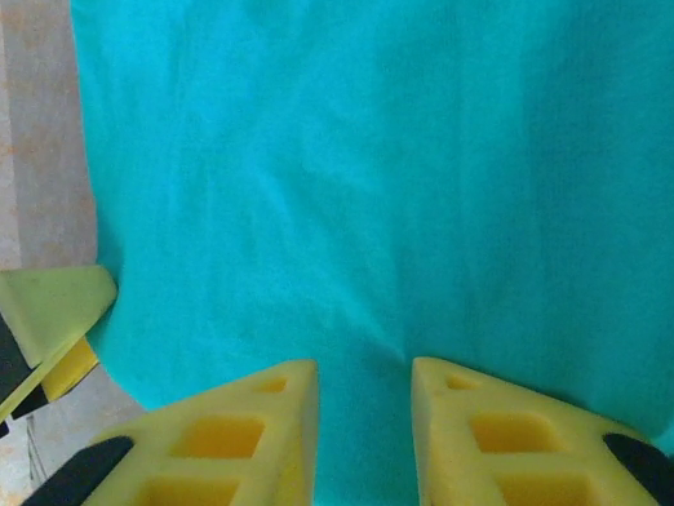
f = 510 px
How far would the fingers have to move in a straight line to touch the teal cloth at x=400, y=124? Roughly is fine. Don't use digits. Five centimetres
